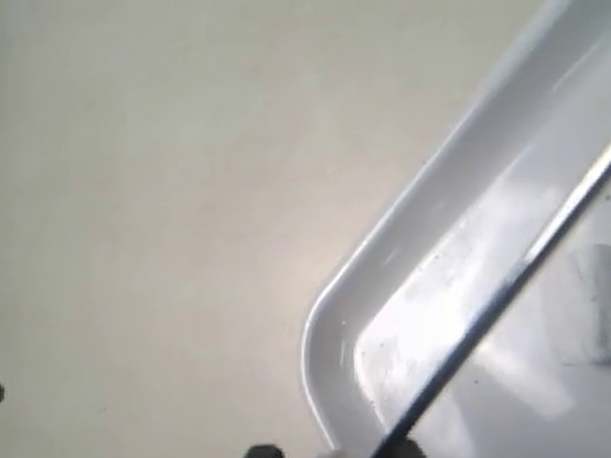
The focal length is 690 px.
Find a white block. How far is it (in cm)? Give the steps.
Location: (590, 325)
Edges: (577, 250), (597, 363)
Apparent size = sqrt((597 - 577)^2 + (363 - 250)^2) = 115 px
Actual size: about 2.8 cm
Depth = focal length * actual size / apparent size = 690 * 2.8 / 115 = 16.8 cm
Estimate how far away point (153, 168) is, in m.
0.359
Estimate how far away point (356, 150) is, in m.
0.248
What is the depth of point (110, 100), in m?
0.400
